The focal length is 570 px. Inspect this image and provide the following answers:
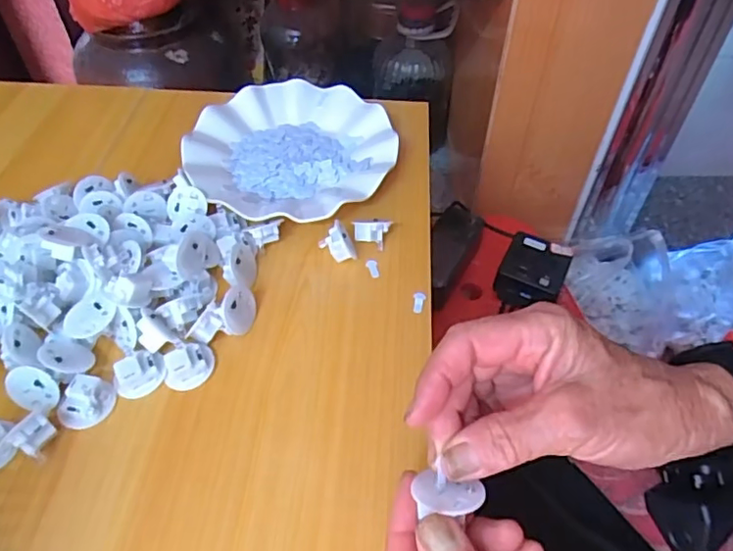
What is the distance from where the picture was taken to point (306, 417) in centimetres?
36.0

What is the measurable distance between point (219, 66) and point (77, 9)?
26.4 centimetres

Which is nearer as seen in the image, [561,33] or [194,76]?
[561,33]

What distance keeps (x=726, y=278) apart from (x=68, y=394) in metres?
1.01

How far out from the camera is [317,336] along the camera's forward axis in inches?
15.72

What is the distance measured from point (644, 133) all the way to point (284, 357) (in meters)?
0.70

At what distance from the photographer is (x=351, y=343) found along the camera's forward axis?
1.303 feet

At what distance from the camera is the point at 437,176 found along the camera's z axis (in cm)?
114.6

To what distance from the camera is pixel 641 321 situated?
3.018ft

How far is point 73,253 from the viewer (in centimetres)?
39.1

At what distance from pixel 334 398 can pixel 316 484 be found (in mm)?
54

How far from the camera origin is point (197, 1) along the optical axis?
1.14m

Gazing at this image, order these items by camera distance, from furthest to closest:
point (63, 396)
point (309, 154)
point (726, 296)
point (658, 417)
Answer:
point (726, 296), point (309, 154), point (63, 396), point (658, 417)

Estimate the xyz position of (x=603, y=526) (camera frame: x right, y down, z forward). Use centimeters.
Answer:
(15.0, 15.6, 38.0)

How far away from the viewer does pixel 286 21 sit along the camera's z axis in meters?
1.17

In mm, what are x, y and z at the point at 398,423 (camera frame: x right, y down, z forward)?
(19, 88, 357)

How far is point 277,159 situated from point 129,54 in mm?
660

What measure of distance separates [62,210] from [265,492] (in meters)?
0.28

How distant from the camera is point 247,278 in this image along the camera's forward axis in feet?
1.36

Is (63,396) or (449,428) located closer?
(449,428)

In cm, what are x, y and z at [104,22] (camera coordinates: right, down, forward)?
(-45.8, -44.3, 94.0)

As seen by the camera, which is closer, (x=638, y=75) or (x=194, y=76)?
(x=638, y=75)

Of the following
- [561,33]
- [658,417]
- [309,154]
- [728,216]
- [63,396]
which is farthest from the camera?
[728,216]
